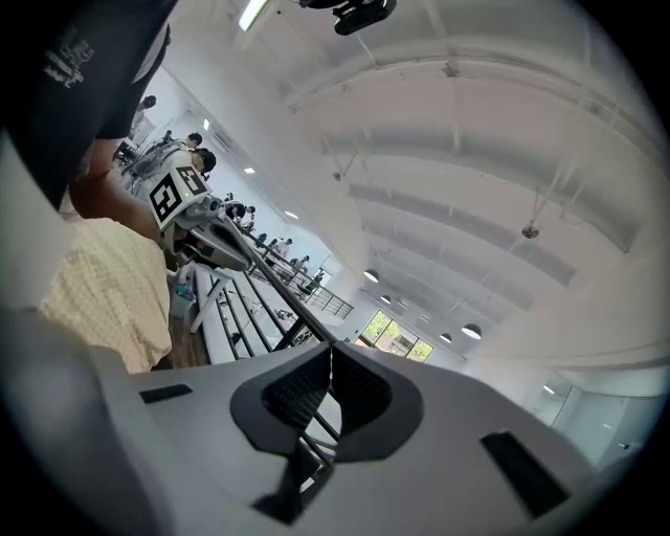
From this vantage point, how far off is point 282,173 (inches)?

Around 138.6 in

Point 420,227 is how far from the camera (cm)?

Around 378.9 cm

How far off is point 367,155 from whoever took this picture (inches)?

Around 111.8 in

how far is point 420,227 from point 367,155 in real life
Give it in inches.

Around 88.0 in

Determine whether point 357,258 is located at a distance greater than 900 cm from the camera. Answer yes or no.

No

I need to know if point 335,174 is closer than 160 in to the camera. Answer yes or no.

Yes

